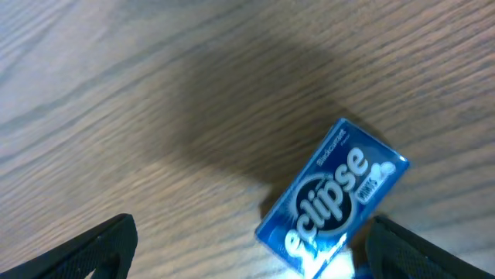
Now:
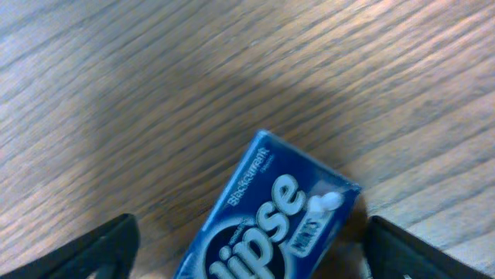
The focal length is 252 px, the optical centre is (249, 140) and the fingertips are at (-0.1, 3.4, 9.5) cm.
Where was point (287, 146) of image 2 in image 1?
[360, 130]
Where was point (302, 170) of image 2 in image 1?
[369, 146]
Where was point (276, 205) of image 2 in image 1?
[348, 167]
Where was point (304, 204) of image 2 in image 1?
[367, 169]
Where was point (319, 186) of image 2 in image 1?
[380, 158]
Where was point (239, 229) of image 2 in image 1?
[322, 180]
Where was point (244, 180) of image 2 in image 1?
[327, 149]
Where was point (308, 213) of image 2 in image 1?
[370, 174]
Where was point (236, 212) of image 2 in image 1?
[320, 170]
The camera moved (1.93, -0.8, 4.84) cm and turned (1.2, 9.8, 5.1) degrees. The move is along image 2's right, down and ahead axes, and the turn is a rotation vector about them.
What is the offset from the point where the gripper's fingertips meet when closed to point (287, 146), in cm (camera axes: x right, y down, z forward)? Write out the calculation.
In image 1: (360, 130)
Lens distortion: small
Without the rotation = (360, 130) rotated by (-1.2, -9.8, -5.1) degrees = (311, 128)
Parallax in x = 311 - 287 = 24 px
Pixels from centre = 311 - 249 = 62 px
Depth = (focal length * move right - pixels from centre * move ahead) / parallax = (252 * 1.93 - 62 * 4.84) / 24 = (486.36 - 300.08) / 24 = 186.28 / 24 = 7.8 cm
Right of the camera = (x - centre x) * depth / focal length = (287 - 249) * 7.8 / 252 = 1.2 cm
Down from the camera = (y - centre y) * depth / focal length = (146 - 140) * 7.8 / 252 = 0.2 cm
From the fingertips = (right, down, depth) - fingertips = (1.2, 0.2, 7.8) - (-0.1, 3.4, 9.5) = (1.3, -3.2, -1.7) cm
Between the fingers? no
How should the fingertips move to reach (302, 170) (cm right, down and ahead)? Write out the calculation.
In image 1: (369, 146)
Lens distortion: small
Without the rotation = (369, 146) rotated by (-1.2, -9.8, -5.1) degrees = (320, 143)
Parallax in y = 143 - 170 = -27 px
Pixels from centre = 143 - 140 = 3 px
Depth = (focal length * move down - pixels from centre * move ahead) / parallax = (252 * (-0.8) - 3 * 4.84) / (-27) = (-201.6 - 14.52) / (-27) = -216.12 / (-27) = 8.0 cm
Right of the camera = (x - centre x) * depth / focal length = (302 - 249) * 8.0 / 252 = 1.7 cm
Down from the camera = (y - centre y) * depth / focal length = (170 - 140) * 8.0 / 252 = 1.0 cm
From the fingertips = (right, down, depth) - fingertips = (1.7, 1.0, 8.0) - (-0.1, 3.4, 9.5) = (1.8, -2.4, -1.5) cm
Between the fingers? no
